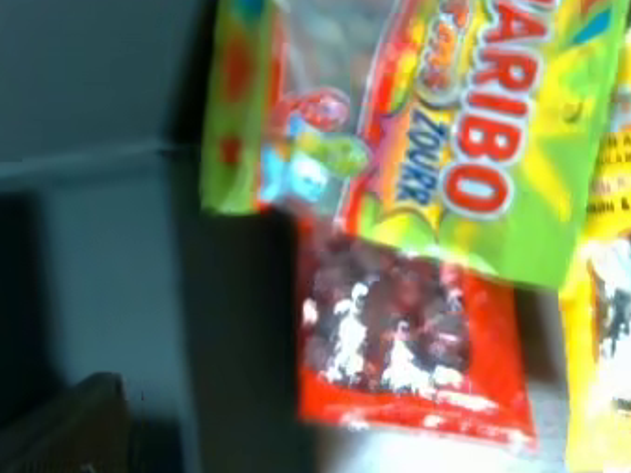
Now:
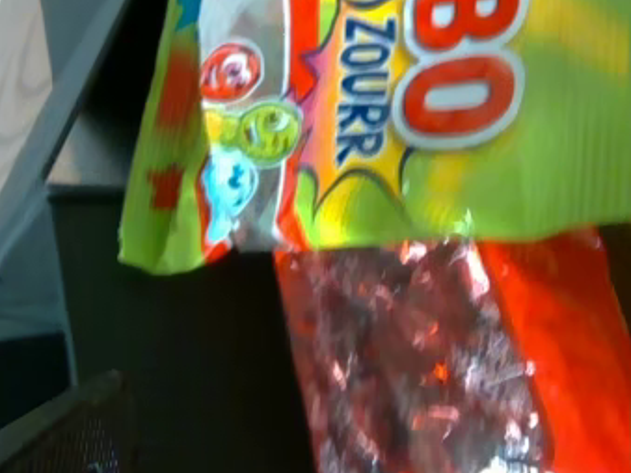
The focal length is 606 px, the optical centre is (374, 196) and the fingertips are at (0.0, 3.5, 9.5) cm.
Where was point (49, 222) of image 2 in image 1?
[157, 167]
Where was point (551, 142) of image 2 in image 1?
[524, 237]
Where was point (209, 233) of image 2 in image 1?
[260, 194]
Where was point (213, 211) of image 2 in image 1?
[266, 180]
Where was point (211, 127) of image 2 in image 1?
[303, 141]
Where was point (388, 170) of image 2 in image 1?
[431, 217]
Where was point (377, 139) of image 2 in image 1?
[426, 196]
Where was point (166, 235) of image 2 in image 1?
[229, 187]
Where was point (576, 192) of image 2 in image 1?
[532, 267]
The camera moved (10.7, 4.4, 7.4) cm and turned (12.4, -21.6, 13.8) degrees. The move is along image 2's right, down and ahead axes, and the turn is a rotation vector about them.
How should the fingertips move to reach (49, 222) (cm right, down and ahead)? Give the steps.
Same point in image 1: (157, 167)
Lens distortion: small
With the camera's turn undone = (157, 167) rotated by (-12.4, 21.6, -13.8) degrees = (406, 321)
Shift in x = 406 − 49 = 357 px
Pixels from centre = 406 − 374 = 32 px
Depth = (focal length × move right − pixels from centre × move ahead) ÷ shift = (606 × 10.7 − 32 × 7.4) ÷ 357 = (6484.2 − 236.8) ÷ 357 = 6247.4 ÷ 357 = 17.5 cm
Right of the camera = (x − centre x) × depth ÷ focal length = (49 − 374) × 17.5 ÷ 606 = -9.4 cm
Down from the camera = (y − centre y) × depth ÷ focal length = (222 − 196) × 17.5 ÷ 606 = 0.8 cm
From the fingertips = (right, down, depth) − fingertips = (-9.4, 0.8, 17.5) − (0.0, 3.5, 9.5) = (-9.4, -2.7, 8.0) cm
Would closing now pinch that exact spot? no
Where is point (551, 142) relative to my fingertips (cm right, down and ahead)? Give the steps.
Same point in image 1: (524, 237)
Lens distortion: small
With the camera's turn undone = (524, 237) rotated by (-12.4, 21.6, -13.8) degrees = (842, 316)
Shift in x = 842 − 551 = 291 px
Pixels from centre = 842 − 374 = 468 px
Depth = (focal length × move right − pixels from centre × move ahead) ÷ shift = (606 × 10.7 − 468 × 7.4) ÷ 291 = (6484.2 − 3463.2) ÷ 291 = 3021 ÷ 291 = 10.4 cm
Right of the camera = (x − centre x) × depth ÷ focal length = (551 − 374) × 10.4 ÷ 606 = 3.0 cm
Down from the camera = (y − centre y) × depth ÷ focal length = (142 − 196) × 10.4 ÷ 606 = -0.9 cm
From the fingertips = (right, down, depth) − fingertips = (3.0, -0.9, 10.4) − (0.0, 3.5, 9.5) = (3.0, -4.4, 0.9) cm
Would closing now pinch that exact spot? no
